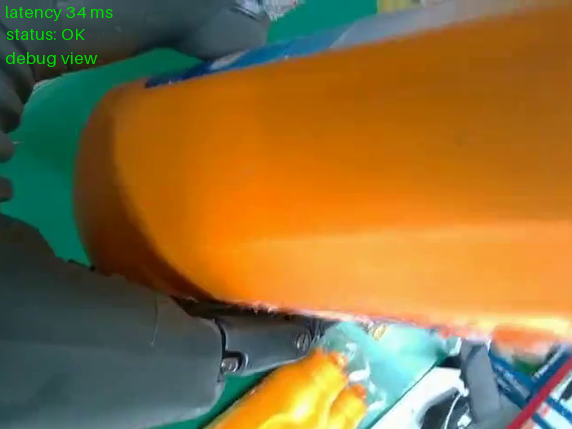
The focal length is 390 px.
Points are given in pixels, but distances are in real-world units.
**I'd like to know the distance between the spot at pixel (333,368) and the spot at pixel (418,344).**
roughly 34.4 centimeters

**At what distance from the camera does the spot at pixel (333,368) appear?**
That's 40.0 centimeters.

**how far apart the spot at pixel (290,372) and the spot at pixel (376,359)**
About 25.2 centimeters, straight-line.

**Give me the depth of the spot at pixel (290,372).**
Around 39.1 centimeters.

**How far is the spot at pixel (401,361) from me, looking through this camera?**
The camera is 66.9 centimeters from the spot at pixel (401,361).

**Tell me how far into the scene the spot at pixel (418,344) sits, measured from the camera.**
68.2 centimeters.

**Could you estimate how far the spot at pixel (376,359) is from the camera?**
It's 59.5 centimeters away.

